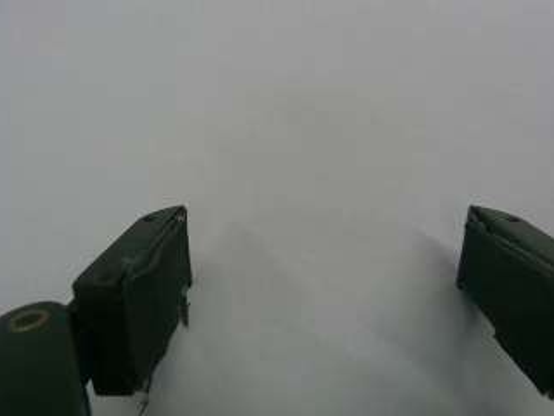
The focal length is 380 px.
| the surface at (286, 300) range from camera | 10 centimetres |
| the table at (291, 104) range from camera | 14 centimetres |
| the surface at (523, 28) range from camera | 16 centimetres |
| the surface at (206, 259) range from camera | 11 centimetres |
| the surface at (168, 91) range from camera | 14 centimetres |
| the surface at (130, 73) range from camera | 15 centimetres |
